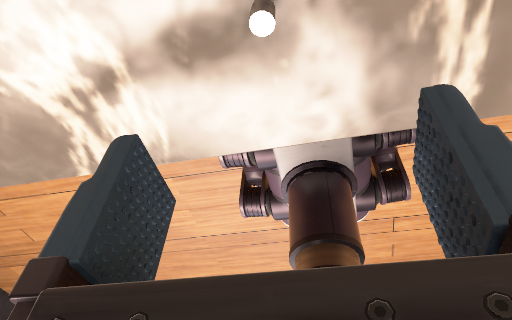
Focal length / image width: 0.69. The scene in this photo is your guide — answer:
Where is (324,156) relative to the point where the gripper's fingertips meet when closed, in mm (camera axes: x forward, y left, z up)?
(728, -157, 6)

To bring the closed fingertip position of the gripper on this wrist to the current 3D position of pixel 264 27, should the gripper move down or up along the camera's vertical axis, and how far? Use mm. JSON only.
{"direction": "up", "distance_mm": 78}

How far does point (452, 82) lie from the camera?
261 millimetres

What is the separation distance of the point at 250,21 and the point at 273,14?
0.01 m

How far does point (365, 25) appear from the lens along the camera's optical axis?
0.24 metres

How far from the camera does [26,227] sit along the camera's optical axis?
2179 millimetres

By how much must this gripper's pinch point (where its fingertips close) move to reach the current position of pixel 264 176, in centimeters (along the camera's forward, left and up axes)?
(99.1, -1.8, -5.5)

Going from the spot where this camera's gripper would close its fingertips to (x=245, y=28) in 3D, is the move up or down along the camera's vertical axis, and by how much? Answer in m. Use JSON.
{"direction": "up", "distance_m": 0.086}

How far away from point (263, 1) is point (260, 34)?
2.1 centimetres

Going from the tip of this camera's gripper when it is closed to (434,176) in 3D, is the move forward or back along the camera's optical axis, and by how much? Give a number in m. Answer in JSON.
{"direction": "back", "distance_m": 0.024}

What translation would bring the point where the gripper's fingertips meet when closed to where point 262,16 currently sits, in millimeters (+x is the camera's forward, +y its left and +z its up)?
(82, 4, 83)

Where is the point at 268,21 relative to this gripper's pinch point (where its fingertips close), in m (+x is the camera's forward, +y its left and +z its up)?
(0.084, 0.001, 0.081)

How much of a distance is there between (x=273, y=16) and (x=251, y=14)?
0.01 m

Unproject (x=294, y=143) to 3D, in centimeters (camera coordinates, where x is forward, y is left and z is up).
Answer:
(30.9, -3.3, 1.4)

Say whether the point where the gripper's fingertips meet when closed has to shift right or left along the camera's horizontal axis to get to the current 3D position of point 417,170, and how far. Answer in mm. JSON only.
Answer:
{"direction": "right", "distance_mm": 48}

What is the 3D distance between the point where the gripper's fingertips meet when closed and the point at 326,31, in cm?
14.3

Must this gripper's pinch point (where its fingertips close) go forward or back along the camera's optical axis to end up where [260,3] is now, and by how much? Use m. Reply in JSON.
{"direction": "forward", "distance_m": 0.088}

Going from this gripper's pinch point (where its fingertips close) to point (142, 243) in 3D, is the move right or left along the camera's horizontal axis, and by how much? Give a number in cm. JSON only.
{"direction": "left", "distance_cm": 4.6}

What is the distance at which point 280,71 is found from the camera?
0.26 metres

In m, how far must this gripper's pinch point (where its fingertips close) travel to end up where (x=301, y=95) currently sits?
0.15
